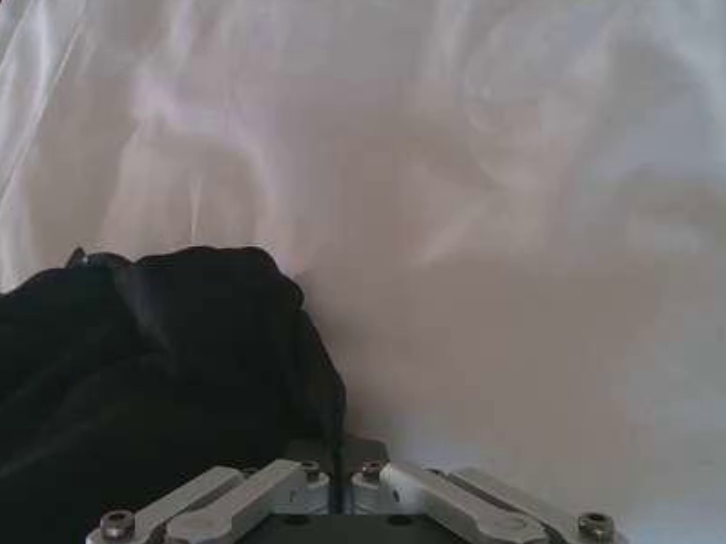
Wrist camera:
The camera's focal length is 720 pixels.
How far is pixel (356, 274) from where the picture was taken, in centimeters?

26.4

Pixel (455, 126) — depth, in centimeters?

28.7

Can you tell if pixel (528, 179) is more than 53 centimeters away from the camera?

No

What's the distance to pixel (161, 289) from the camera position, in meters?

0.261

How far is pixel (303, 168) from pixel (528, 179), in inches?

4.2

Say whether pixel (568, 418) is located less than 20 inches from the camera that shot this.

Yes

